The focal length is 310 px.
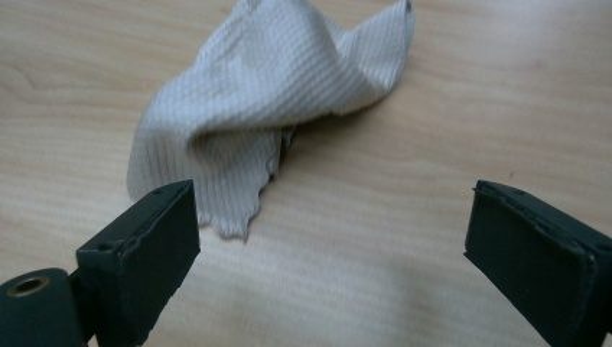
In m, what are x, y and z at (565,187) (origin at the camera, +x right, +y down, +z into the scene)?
(0.117, 0.006, 0.140)

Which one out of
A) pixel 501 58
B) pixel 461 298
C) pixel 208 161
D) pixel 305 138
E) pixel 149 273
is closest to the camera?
pixel 149 273

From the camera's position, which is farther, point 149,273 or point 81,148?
point 81,148

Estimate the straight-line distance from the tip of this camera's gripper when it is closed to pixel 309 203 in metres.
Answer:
0.029

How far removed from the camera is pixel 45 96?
182 millimetres

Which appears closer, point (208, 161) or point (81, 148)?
point (208, 161)

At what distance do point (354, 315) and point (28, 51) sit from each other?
0.842ft

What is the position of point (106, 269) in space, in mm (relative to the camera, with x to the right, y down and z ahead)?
(-37, 18, 58)

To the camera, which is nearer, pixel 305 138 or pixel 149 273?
pixel 149 273

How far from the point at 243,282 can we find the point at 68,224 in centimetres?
8.5

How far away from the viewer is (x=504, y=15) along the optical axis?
0.692 ft

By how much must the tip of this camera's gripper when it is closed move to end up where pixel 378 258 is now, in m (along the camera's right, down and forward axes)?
(0.021, 0.027, 0.013)

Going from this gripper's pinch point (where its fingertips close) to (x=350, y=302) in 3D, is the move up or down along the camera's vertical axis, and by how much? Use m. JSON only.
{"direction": "down", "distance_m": 0.042}

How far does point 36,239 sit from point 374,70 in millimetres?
185

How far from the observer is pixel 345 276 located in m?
0.122

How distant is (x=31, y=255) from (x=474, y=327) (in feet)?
0.584

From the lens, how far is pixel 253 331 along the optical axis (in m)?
0.113

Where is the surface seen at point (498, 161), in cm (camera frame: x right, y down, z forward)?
(9.2, -0.6, 14.8)

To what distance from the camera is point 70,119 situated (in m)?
0.172

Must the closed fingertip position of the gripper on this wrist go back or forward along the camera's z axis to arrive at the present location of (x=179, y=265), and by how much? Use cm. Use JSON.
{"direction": "back", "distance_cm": 3.1}

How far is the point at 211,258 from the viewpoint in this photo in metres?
0.128

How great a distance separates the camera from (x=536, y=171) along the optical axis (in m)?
0.145

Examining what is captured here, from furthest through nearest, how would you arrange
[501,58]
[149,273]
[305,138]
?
[501,58]
[305,138]
[149,273]

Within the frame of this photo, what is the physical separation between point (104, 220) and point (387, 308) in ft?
0.410

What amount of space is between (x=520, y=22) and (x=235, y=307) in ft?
0.796

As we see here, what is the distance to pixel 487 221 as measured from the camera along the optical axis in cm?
8.4

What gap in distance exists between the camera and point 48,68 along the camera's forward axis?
0.195 metres
